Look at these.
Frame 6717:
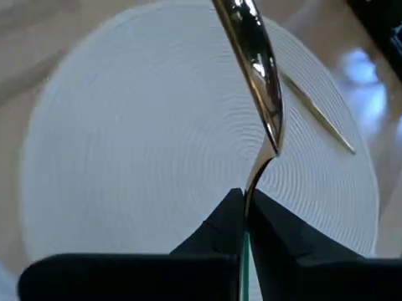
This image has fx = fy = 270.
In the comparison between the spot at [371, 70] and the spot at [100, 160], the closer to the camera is the spot at [100, 160].
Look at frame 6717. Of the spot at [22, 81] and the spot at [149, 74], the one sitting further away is the spot at [149, 74].
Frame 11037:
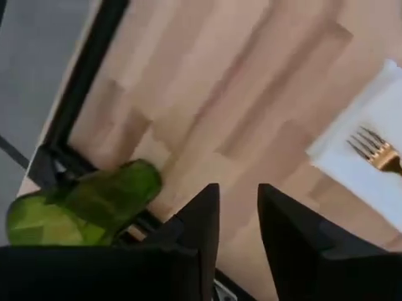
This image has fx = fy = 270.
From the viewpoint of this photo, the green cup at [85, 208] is 25 cm away.
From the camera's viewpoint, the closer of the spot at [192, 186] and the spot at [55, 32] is the spot at [192, 186].
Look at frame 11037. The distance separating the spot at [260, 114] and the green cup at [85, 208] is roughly 21 cm.
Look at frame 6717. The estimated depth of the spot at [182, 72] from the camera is 24 cm.
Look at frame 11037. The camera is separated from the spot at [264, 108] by 31 cm.
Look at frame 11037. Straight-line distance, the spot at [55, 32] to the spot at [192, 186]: 131 cm.
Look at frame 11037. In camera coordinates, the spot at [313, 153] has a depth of 30 cm.
